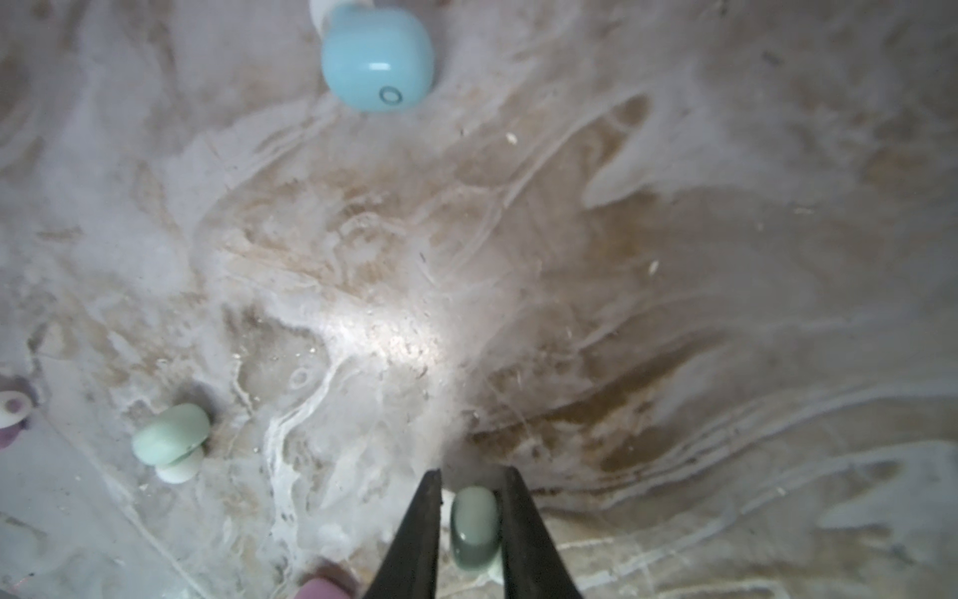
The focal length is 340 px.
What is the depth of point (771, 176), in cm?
6.5
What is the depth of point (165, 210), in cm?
9.3
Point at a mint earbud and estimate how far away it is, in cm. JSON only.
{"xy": [474, 524], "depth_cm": 8.8}
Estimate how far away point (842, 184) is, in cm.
6.3
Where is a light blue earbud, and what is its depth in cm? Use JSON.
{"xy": [379, 55], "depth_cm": 6.0}
